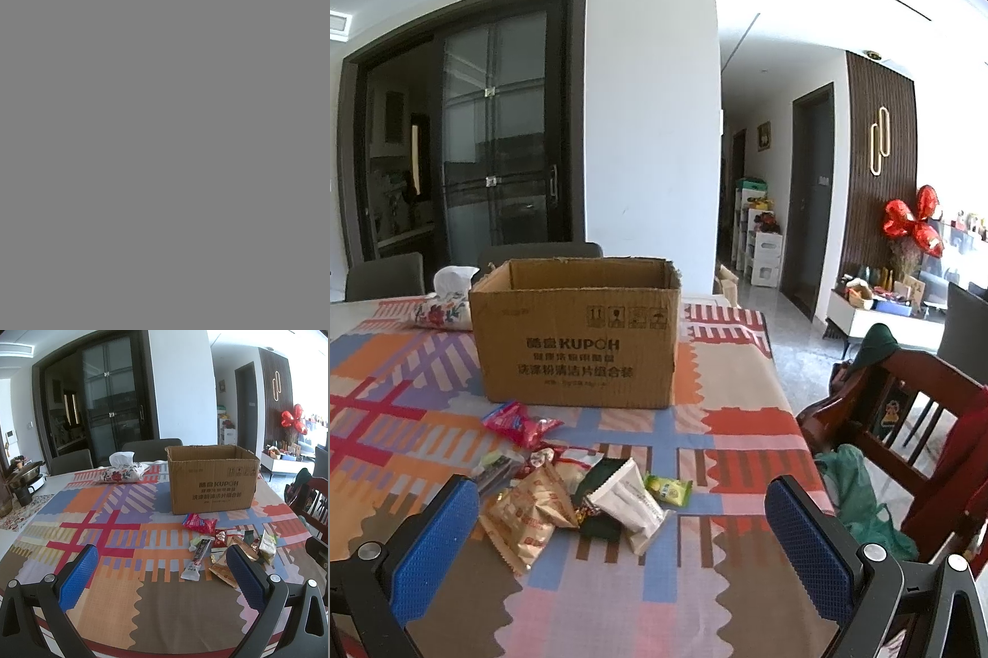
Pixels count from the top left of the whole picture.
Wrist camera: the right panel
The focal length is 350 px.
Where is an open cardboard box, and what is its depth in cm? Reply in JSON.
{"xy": [578, 345], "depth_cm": 37.2}
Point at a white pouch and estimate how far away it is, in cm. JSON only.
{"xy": [624, 500], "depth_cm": 25.7}
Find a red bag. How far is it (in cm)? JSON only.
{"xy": [518, 423], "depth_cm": 35.3}
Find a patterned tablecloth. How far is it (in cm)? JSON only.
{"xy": [731, 436], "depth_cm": 37.1}
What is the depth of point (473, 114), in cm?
128.3
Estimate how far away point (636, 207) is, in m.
1.413
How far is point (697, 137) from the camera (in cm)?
122.6
